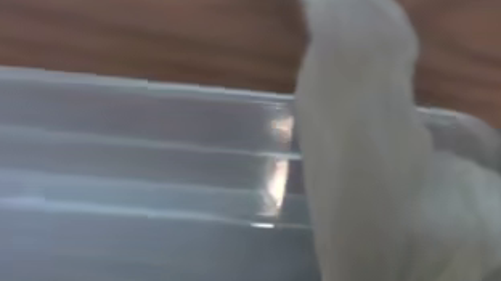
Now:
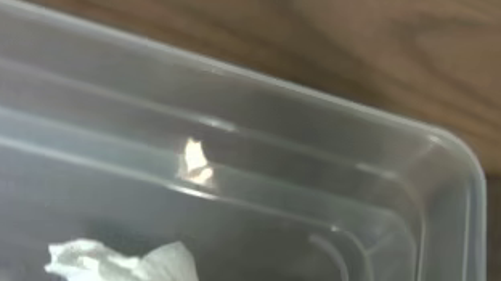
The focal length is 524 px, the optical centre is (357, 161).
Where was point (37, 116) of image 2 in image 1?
[70, 174]
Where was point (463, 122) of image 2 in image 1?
[498, 98]
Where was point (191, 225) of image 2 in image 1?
[232, 254]
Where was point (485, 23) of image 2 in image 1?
out of view
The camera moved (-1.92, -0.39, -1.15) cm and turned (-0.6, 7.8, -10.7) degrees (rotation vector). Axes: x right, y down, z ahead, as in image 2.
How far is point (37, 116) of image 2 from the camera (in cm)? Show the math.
Match in image 1: (70, 174)
Lens distortion: small
With the camera's turn undone = (70, 174) rotated by (0.6, -7.8, 10.7) degrees = (-27, 104)
Shift in x = -27 - 37 = -64 px
Pixels from centre = -27 - 357 = -384 px
Depth = (focal length * move right - pixels from centre * move ahead) / shift = (524 * (-1.92) - (-384) * (-1.15)) / (-64) = (-1006.08 - 441.6) / (-64) = -1447.68 / (-64) = 22.6 cm
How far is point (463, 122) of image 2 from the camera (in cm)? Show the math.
Match in image 1: (498, 98)
Lens distortion: small
With the camera's turn undone = (498, 98) rotated by (0.6, -7.8, 10.7) degrees = (434, 114)
Shift in x = 434 - 463 = -29 px
Pixels from centre = 434 - 357 = 77 px
Depth = (focal length * move right - pixels from centre * move ahead) / shift = (524 * (-1.92) - 77 * (-1.15)) / (-29) = (-1006.08 - (-88.55)) / (-29) = -917.53 / (-29) = 31.6 cm
